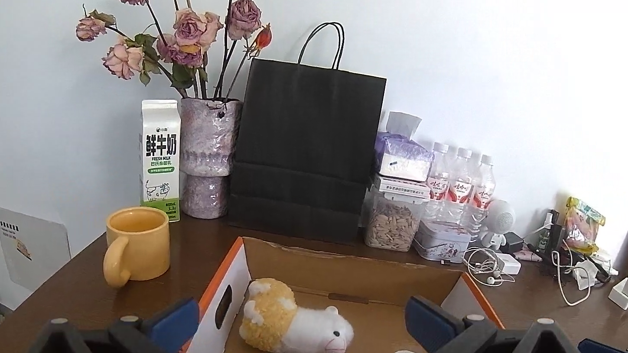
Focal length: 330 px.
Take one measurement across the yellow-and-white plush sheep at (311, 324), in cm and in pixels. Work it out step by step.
Actual span ≈ 12.0 cm
Edges: (243, 309), (353, 334)
Span in the image = √((353 − 243)² + (334 − 309)²) = 113 px
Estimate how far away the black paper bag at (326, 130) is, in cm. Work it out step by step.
Actual span ≈ 24.7 cm
Edges: (242, 116), (374, 139)
Span in the image = √((374 − 242)² + (139 − 116)²) = 134 px
Depth = focal length × actual span / span in the image = 330 × 24.7 / 134 = 60.8 cm
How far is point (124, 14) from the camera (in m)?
0.581
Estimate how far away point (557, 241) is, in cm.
66.8
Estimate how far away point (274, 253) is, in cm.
44.1
